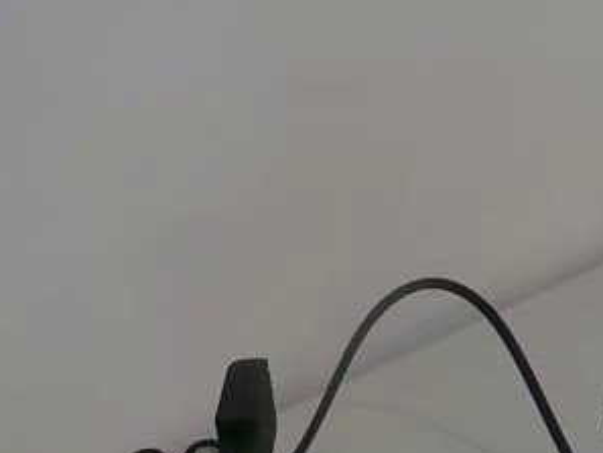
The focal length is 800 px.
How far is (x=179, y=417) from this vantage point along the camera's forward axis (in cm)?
40.6

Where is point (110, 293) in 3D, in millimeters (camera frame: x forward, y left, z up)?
(365, 83, -30)

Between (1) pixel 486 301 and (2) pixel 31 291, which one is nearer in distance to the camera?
(2) pixel 31 291

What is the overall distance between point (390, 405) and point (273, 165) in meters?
0.135

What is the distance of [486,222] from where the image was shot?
435 mm

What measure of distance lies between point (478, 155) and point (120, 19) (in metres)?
0.189

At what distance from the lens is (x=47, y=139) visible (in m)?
0.335

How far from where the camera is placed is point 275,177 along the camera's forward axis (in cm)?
37.8

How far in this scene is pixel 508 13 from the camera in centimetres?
39.9

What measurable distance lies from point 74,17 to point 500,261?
254 mm

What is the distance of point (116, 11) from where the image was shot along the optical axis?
0.331 metres

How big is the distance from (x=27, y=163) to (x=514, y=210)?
0.250 metres

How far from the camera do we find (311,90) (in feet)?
1.223

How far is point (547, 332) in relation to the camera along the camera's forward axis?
41.9cm

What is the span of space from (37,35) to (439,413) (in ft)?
0.791

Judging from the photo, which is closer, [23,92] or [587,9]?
[23,92]

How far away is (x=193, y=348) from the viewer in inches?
15.41

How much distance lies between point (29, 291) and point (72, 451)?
0.091 metres

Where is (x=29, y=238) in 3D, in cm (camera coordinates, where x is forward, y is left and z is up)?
(34.4, 10.9, -0.6)

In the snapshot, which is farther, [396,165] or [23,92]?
[396,165]

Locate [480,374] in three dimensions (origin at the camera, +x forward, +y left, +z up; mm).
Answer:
(405, -93, -77)
